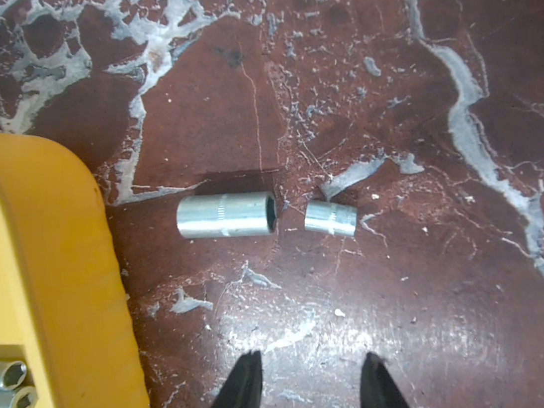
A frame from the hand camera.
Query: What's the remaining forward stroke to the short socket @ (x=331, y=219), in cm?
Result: Still 7.1 cm.
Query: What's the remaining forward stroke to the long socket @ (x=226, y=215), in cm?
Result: Still 7.4 cm.
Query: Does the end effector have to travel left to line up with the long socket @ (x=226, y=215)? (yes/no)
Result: Yes.
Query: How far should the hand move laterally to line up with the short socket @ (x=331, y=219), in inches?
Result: Roughly 0.4 in to the right for the short socket @ (x=331, y=219).
